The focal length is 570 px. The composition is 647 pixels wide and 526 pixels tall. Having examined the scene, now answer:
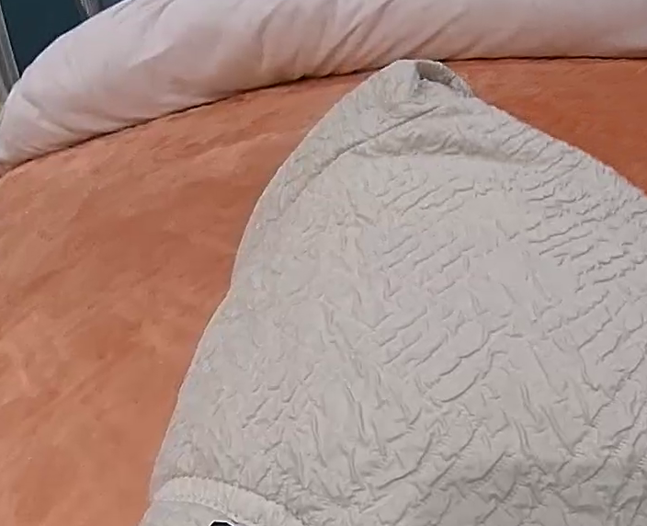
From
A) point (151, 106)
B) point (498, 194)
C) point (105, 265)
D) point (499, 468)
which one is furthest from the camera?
point (151, 106)

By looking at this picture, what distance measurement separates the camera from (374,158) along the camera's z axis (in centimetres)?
18.2

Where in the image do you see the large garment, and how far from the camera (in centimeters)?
(454,344), 12.9 centimeters

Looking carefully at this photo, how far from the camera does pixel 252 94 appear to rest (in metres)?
0.89

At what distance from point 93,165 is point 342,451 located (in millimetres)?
795

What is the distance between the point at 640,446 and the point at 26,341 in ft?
1.46

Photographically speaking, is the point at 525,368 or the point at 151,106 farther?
the point at 151,106

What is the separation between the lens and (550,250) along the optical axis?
14.0 centimetres

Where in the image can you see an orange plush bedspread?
(22, 344)

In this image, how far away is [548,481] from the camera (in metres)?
0.10

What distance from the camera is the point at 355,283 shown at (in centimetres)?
15.1

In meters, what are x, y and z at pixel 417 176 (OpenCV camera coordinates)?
(0.027, -0.026, 0.170)

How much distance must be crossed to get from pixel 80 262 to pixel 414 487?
47.9 centimetres

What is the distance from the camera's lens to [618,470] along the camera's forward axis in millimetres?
103

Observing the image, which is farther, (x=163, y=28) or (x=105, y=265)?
(x=163, y=28)

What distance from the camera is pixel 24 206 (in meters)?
0.75

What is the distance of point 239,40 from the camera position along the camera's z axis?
850 mm

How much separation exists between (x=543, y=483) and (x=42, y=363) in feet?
1.24

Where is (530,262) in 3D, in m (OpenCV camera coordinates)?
(0.052, -0.001, 0.139)
